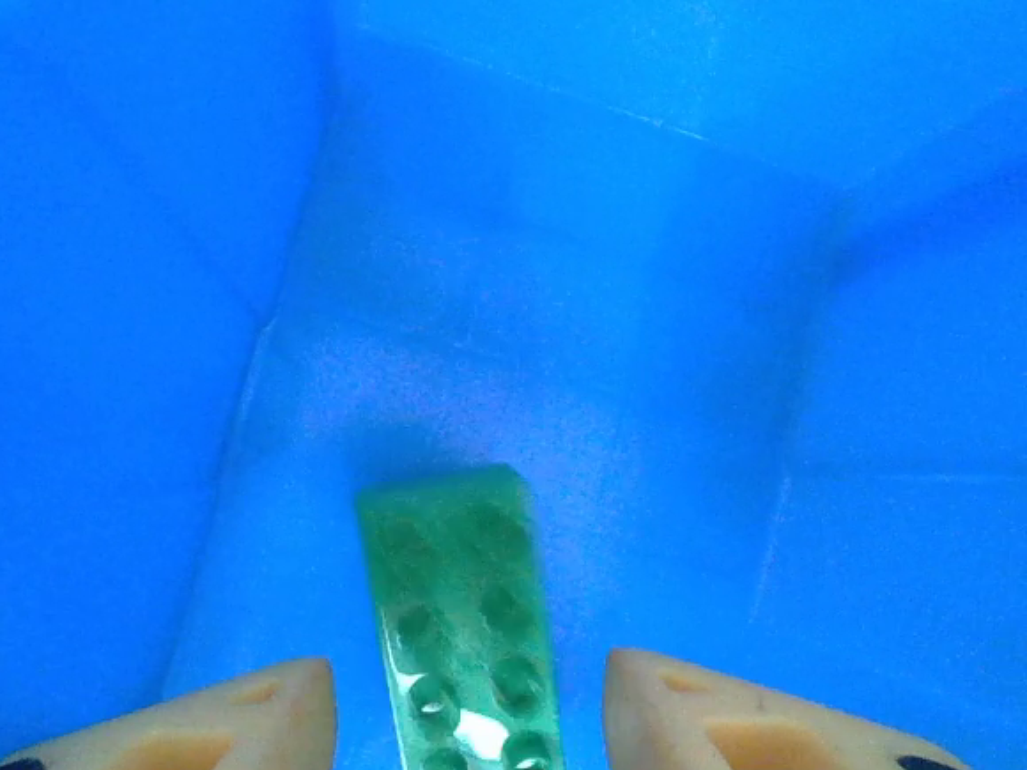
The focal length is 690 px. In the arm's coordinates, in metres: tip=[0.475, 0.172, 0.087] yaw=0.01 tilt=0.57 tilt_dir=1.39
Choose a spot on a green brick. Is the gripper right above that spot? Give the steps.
Green brick: pixel (450, 544)
Spot straight below the gripper: (447, 641)
Offset right in the image ≈ 0.001 m
Offset up in the image ≈ 0.018 m
Image right, in the arm's axes = (cos(yaw), sin(yaw)) = (cos(0.01), sin(0.01)) = (1.000, 0.010)
Image up, in the arm's axes = (-sin(yaw), cos(yaw)) = (-0.010, 1.000)
Move = offset right × image right + offset up × image up = 0.001 × (1.000, 0.010) + 0.018 × (-0.010, 1.000) = (0.001, 0.018) m
New position = tip + move = (0.475, 0.172) + (0.001, 0.018) = (0.476, 0.190) m
Distance to move = √(0.001² + 0.018²) = 0.018 m
Lined up (within 0.02 m)? 0.018 < 0.02, so yes
